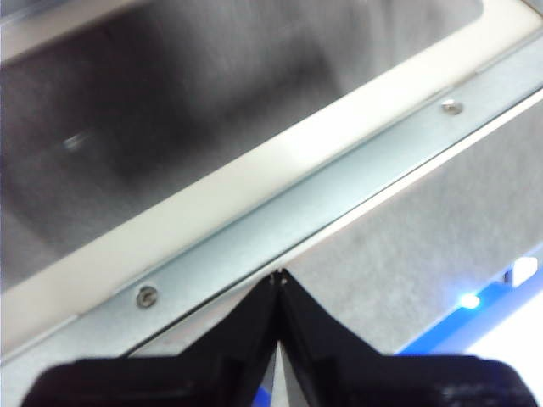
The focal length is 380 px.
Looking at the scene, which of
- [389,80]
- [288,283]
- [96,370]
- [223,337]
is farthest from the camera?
[389,80]

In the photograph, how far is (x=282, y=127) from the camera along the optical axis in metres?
0.241

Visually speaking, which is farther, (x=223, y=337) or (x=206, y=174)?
(x=206, y=174)

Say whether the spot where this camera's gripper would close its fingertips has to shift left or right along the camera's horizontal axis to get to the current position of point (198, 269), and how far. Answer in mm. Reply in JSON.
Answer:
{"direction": "left", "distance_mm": 43}

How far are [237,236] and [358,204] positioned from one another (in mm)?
70

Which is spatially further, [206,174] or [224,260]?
[206,174]

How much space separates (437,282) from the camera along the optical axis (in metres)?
0.251

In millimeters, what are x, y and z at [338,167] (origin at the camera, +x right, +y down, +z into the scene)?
(36, -22, 227)

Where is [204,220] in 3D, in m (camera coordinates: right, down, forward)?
(-0.041, 0.009, 0.217)

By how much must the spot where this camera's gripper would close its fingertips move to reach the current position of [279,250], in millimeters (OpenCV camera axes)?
(0, -5, 79)

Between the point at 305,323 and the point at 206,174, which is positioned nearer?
the point at 305,323

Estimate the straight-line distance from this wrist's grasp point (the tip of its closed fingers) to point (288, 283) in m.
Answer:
0.009

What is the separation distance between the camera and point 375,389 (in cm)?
5.2

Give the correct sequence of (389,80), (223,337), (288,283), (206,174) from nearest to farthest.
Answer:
(223,337) < (288,283) < (206,174) < (389,80)

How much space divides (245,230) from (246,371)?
138 millimetres

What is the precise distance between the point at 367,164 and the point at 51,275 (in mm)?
185

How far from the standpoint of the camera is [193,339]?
0.615ft

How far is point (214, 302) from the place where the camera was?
0.630 feet

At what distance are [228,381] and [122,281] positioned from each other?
164 mm

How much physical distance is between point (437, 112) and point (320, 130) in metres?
0.073

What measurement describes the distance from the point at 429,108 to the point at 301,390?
205 millimetres

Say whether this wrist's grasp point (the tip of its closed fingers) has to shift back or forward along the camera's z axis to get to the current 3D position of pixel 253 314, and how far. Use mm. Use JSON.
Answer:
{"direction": "back", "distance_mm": 26}

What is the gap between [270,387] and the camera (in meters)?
0.103

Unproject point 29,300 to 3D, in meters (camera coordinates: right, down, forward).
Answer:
(-0.131, 0.051, 0.203)

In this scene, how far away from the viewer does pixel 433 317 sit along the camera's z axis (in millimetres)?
253

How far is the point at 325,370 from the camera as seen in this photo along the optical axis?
0.061m

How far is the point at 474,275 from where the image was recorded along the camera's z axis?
259 millimetres
